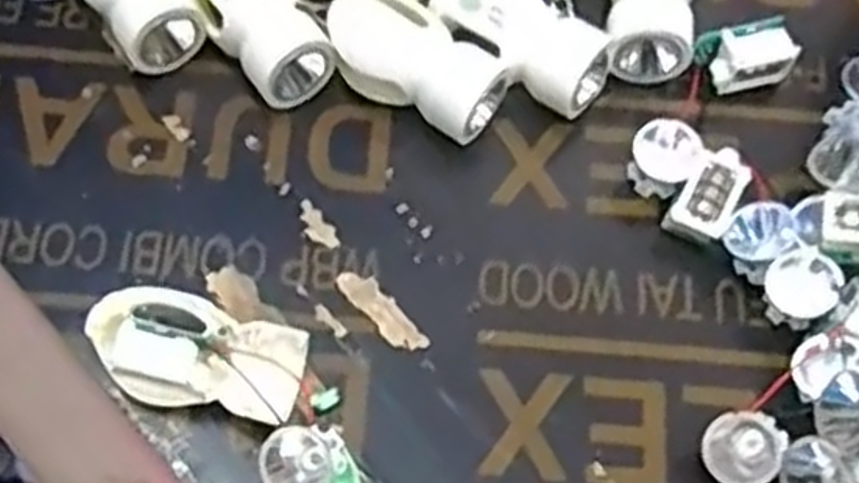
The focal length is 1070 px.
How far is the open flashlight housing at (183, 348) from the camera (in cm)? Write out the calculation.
Opposite edges: (85, 332), (306, 369)
Actual span: about 7.0 cm
Span in the image = sqrt((306 - 85)^2 + (369 - 332)^2) = 224 px
Distance = focal length * actual span / span in the image = 1070 * 7.0 / 224 = 33.4 cm
